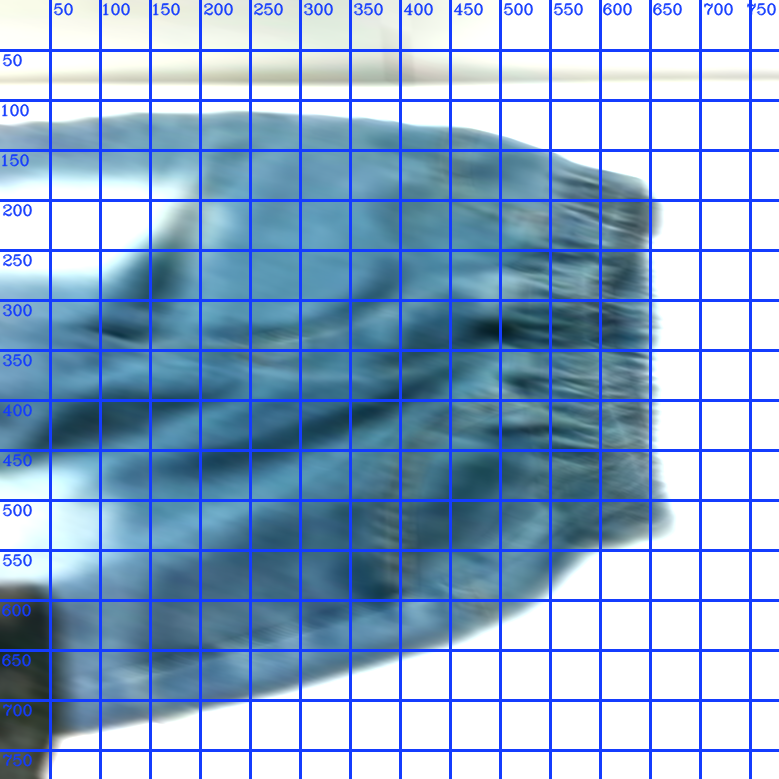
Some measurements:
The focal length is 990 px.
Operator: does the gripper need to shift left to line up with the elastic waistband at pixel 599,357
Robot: no
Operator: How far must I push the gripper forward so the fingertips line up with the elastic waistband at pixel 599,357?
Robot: 32.9cm
